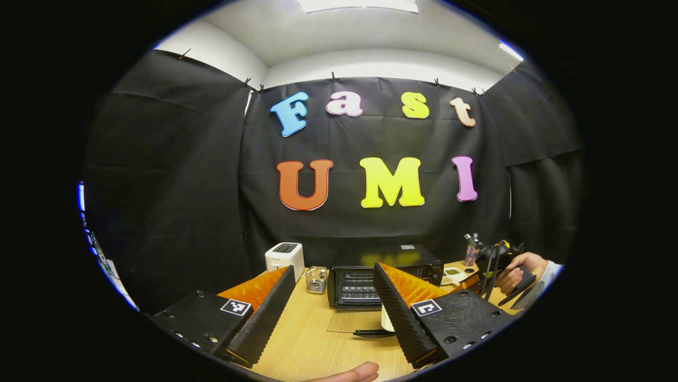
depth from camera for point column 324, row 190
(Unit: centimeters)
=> The depth is 89 cm.
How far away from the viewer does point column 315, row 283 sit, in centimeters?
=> Depth: 55 cm.
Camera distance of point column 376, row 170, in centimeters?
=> The depth is 89 cm.
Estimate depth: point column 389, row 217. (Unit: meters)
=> 0.85 m.
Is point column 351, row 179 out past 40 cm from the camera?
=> Yes.
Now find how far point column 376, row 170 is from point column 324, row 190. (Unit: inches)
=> Best guess: 12 in.
